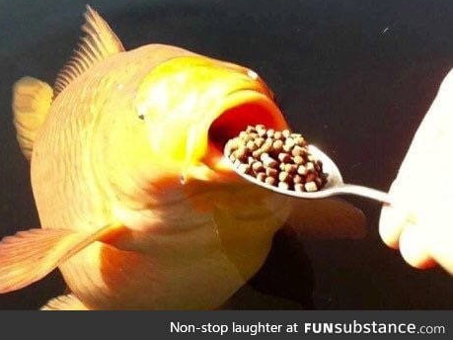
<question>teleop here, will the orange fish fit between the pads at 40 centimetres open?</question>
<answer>yes</answer>
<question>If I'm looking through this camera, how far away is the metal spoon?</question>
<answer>approx. 57.4 centimetres</answer>
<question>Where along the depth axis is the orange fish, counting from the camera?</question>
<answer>approx. 64.9 centimetres</answer>
